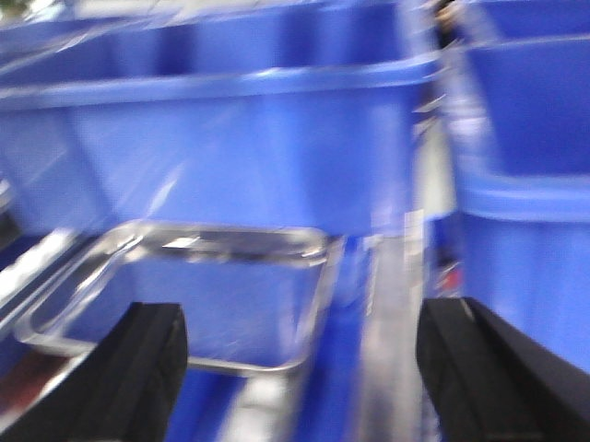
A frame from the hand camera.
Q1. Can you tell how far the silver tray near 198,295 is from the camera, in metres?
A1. 0.434

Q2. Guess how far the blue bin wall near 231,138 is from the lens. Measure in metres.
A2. 0.409

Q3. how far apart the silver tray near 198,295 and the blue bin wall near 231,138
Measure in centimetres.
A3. 15.2

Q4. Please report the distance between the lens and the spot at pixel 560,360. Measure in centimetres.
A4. 8.3

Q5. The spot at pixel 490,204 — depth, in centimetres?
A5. 23.3

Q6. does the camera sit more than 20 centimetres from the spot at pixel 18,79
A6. Yes.

